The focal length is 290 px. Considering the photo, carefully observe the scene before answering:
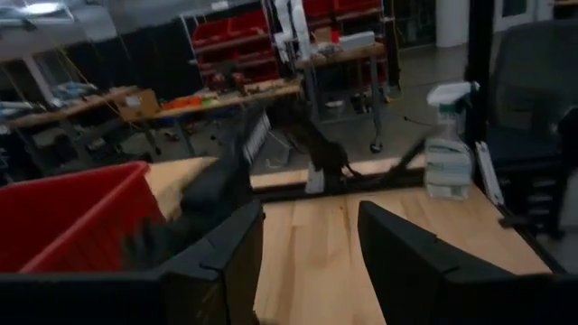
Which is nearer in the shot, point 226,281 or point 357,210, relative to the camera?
point 226,281

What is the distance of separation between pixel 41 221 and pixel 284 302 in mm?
652

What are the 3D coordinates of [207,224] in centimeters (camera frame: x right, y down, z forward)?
(-9.4, 6.6, 32.8)

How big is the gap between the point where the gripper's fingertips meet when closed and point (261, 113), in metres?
0.365

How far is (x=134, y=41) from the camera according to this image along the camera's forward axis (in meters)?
4.087

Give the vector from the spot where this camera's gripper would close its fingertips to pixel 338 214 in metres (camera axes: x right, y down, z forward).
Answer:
(0.110, 0.107, 0.644)

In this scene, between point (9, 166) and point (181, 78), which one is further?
point (181, 78)

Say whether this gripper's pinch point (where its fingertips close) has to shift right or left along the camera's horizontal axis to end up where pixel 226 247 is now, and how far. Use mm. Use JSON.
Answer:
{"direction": "left", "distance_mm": 25}

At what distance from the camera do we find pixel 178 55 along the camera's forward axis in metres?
4.045

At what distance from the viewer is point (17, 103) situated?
122.70 inches

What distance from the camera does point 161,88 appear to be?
4.090 meters

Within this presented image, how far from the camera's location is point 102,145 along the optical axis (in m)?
3.452

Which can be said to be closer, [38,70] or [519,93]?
[519,93]

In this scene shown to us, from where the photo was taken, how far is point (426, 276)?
6.5 centimetres

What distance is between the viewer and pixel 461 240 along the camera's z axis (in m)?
0.587

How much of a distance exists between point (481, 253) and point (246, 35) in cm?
359.9

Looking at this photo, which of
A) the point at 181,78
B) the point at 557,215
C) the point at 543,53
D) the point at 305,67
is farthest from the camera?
the point at 181,78

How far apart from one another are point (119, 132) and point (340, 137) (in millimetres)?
2653

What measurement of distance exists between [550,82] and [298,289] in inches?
54.12

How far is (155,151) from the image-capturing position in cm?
404.4

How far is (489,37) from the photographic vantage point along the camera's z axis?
57.0 centimetres

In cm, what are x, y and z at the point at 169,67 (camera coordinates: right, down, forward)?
(-171.1, -137.7, 408.0)

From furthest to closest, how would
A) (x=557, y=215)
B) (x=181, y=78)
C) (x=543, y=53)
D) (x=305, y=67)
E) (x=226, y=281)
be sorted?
1. (x=181, y=78)
2. (x=305, y=67)
3. (x=543, y=53)
4. (x=557, y=215)
5. (x=226, y=281)

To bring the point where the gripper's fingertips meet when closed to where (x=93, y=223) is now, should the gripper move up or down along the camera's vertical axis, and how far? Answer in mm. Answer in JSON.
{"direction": "down", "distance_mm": 80}

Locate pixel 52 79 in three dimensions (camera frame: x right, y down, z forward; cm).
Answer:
(-349.9, -125.5, 424.1)

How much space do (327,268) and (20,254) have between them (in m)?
0.735

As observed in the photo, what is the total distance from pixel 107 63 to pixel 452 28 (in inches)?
208.82
